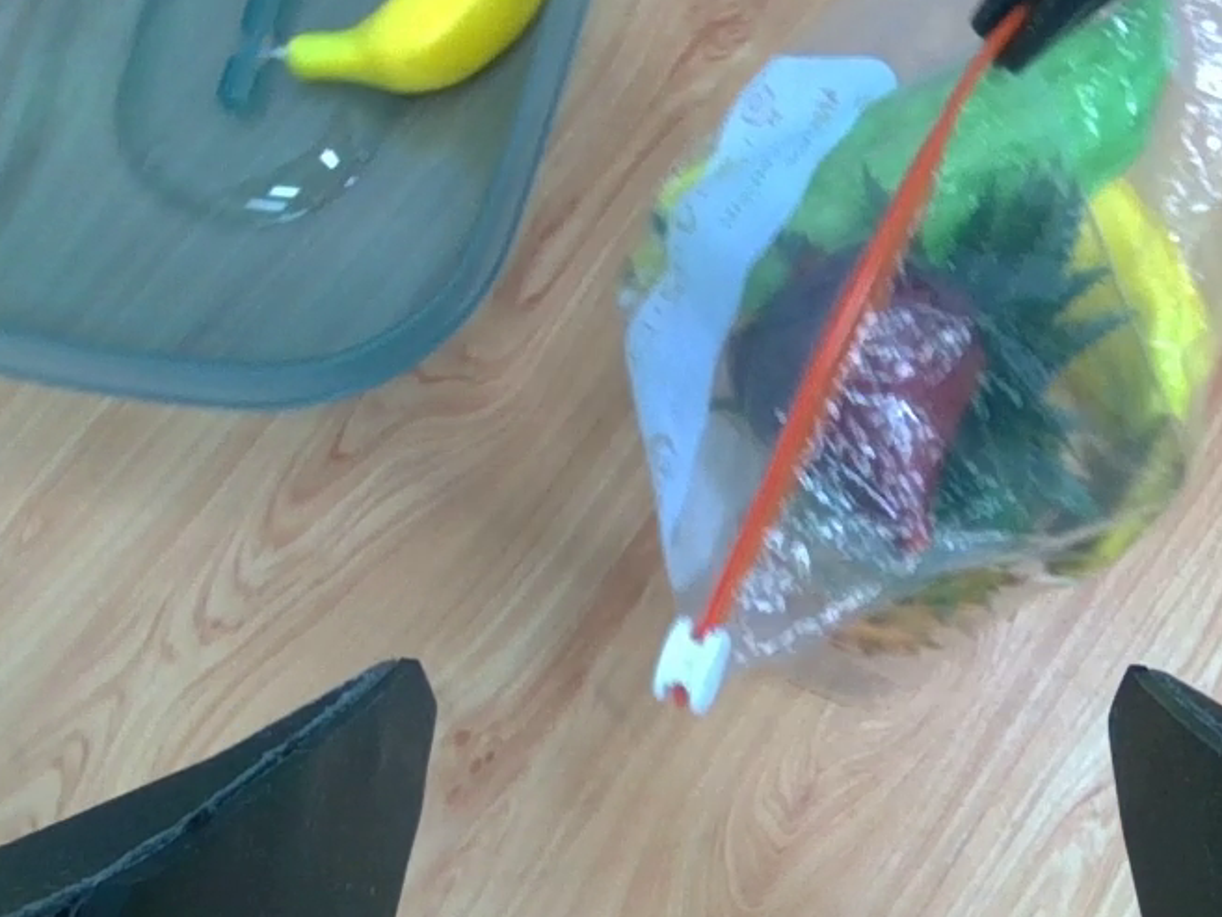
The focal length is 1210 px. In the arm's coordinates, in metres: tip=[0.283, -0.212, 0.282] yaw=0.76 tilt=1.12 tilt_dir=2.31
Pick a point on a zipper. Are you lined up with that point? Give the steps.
Zipper: pixel (828, 369)
Going straight down, the gripper lands at: (741, 793)
Offset right in the image ~ 0.014 m
Offset up in the image ~ 0.077 m
Image right, in the arm's axes = (cos(yaw), sin(yaw)) = (cos(0.76), sin(0.76)) = (0.725, 0.689)
Image up, in the arm's axes = (-sin(yaw), cos(yaw)) = (-0.689, 0.725)
Move = offset right * image right + offset up * image up = 0.014 * (0.725, 0.689) + 0.077 * (-0.689, 0.725) = (-0.043, 0.065) m
Goal = tip + move = (0.283, -0.212) + (-0.043, 0.065) = (0.240, -0.147) m
Distance to move = sqrt((-0.043)**2 + 0.065**2) = 0.078 m
Lined up (within 0.02 m)? 0.078 >= 0.02, so no
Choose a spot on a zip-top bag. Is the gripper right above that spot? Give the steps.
Zip-top bag: pixel (912, 395)
Going straight down, the gripper lands at: (741, 793)
Offset right in the image ~ 0.032 m
Offset up in the image ~ 0.076 m
Image right, in the arm's axes = (cos(yaw), sin(yaw)) = (cos(0.76), sin(0.76)) = (0.725, 0.689)
Image up, in the arm's axes = (-sin(yaw), cos(yaw)) = (-0.689, 0.725)
Move = offset right * image right + offset up * image up = 0.032 * (0.725, 0.689) + 0.076 * (-0.689, 0.725) = (-0.029, 0.077) m
Goal = tip + move = (0.283, -0.212) + (-0.029, 0.077) = (0.254, -0.135) m
Distance to move = sqrt((-0.029)**2 + 0.077**2) = 0.082 m
Lined up (within 0.02 m)? 0.082 >= 0.02, so no
